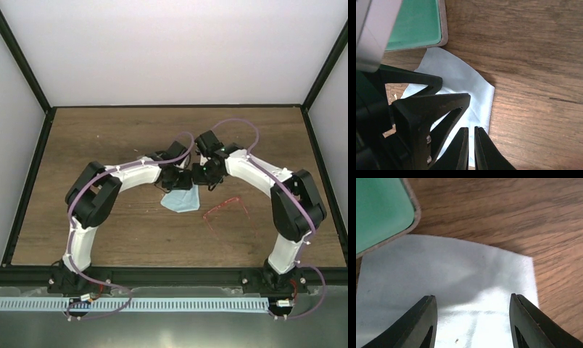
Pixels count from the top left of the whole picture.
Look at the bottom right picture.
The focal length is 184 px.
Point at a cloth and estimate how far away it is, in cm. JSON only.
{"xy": [447, 275], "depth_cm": 9.9}
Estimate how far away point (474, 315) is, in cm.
10.9
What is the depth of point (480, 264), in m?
0.106
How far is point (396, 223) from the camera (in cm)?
7.2
